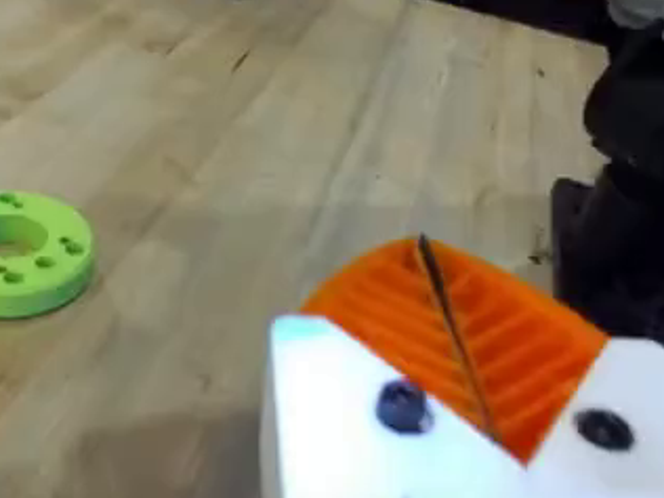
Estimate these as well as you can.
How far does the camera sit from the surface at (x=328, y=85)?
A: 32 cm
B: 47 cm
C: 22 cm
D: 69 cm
D

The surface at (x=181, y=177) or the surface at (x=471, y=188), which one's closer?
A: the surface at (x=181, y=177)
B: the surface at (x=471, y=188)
A

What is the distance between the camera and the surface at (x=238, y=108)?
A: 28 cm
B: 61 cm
B

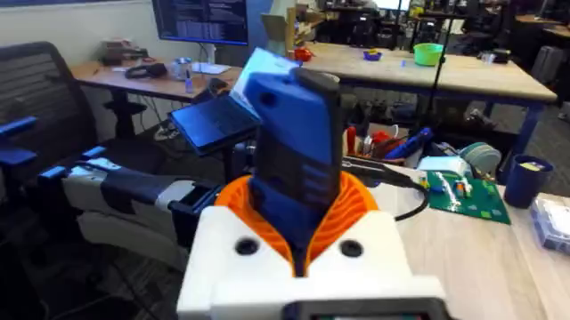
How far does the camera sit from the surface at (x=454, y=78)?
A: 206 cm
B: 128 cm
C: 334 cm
A

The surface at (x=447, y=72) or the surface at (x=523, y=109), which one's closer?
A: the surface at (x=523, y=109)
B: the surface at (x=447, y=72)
B

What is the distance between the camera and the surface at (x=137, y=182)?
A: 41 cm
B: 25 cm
A

